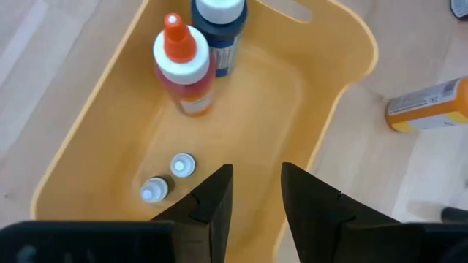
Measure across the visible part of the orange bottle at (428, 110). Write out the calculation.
Real size ~ 3.4 cm
Endpoints: (425, 88), (431, 128)
Apparent size = sqrt((431 - 425)**2 + (128 - 88)**2) = 40 px
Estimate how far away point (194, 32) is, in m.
0.12
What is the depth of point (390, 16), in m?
0.24
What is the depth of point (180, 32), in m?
0.10
